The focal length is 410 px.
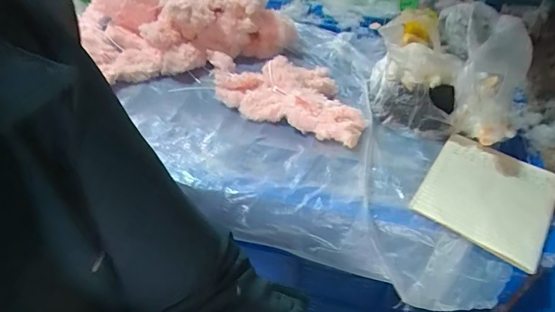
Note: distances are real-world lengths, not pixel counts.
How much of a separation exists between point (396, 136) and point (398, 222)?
0.176 m

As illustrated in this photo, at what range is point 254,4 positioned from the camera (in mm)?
756

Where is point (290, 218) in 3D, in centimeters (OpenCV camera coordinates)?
(1.8, 8.9, 58.6)

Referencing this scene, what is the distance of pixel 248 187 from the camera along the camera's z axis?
61.0 cm

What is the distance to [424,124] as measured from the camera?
0.697 metres

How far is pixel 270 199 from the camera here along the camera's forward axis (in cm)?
60.1

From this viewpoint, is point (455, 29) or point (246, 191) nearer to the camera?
point (246, 191)

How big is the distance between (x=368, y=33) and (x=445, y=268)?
567mm

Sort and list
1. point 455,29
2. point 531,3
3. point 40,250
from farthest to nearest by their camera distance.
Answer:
point 531,3 → point 455,29 → point 40,250

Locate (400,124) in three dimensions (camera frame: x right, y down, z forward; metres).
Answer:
(0.211, -0.054, 0.711)

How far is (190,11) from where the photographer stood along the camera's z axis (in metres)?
0.774

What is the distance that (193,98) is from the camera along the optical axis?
2.560 feet

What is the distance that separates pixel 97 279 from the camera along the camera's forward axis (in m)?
0.230

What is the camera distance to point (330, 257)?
0.608 m

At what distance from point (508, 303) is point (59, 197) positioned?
721 mm

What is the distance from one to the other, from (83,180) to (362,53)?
0.764 m

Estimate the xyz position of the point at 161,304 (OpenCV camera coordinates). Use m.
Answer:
(-0.075, 0.096, 0.268)

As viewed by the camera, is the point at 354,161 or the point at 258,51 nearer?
the point at 354,161

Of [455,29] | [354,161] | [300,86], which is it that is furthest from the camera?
[455,29]

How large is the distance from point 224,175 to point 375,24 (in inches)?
20.99

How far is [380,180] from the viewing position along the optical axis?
0.624 m

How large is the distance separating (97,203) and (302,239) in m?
0.415

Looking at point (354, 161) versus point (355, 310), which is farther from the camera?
point (355, 310)
